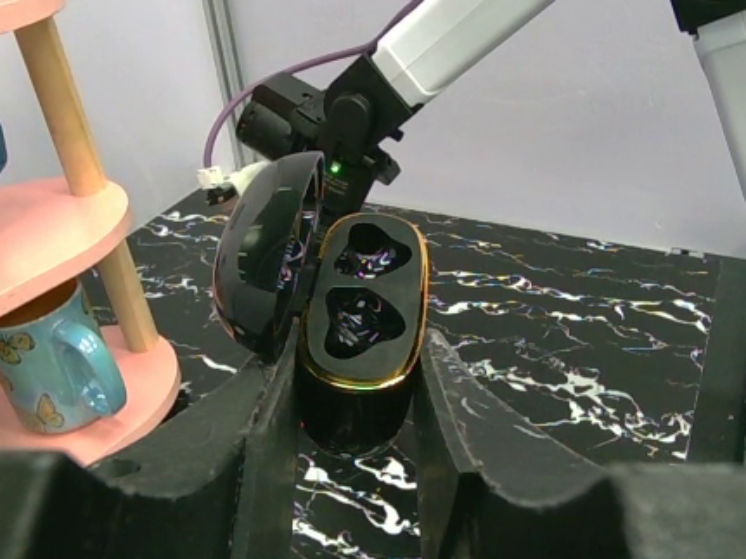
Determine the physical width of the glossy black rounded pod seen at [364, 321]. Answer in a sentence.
The true width of the glossy black rounded pod seen at [364, 321] is 0.022 m.

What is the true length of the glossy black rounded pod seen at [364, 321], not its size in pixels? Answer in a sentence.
The object referred to as the glossy black rounded pod seen at [364, 321] is roughly 0.053 m long.

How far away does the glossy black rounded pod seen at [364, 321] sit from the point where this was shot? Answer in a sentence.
The estimated depth of the glossy black rounded pod seen at [364, 321] from the camera is 0.132 m.

